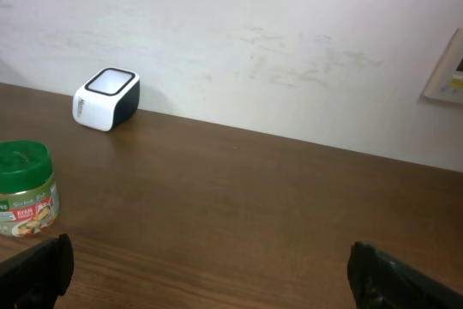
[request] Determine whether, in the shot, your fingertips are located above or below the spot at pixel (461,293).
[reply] above
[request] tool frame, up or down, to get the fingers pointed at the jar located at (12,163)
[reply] down
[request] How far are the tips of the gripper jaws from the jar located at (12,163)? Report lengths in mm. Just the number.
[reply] 254
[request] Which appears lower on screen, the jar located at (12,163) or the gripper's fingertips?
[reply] the gripper's fingertips
